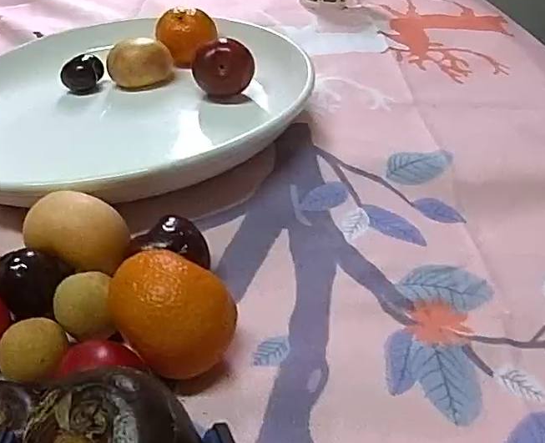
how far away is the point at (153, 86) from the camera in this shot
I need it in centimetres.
35.4
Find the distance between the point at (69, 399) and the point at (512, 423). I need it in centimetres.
14.4
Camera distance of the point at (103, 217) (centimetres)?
19.6
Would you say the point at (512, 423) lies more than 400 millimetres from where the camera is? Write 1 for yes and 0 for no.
0
